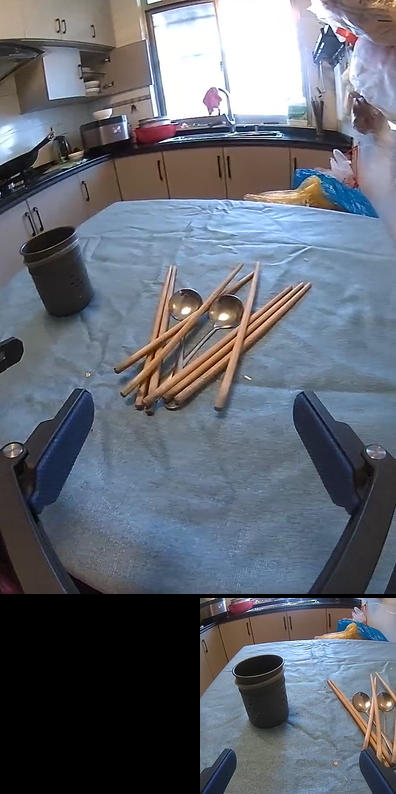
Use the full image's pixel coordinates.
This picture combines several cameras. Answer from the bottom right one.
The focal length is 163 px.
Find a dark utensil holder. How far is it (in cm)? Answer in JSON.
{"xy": [263, 692], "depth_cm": 22.5}
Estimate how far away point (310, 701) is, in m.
0.319
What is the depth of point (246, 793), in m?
0.180
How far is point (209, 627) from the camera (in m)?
1.233
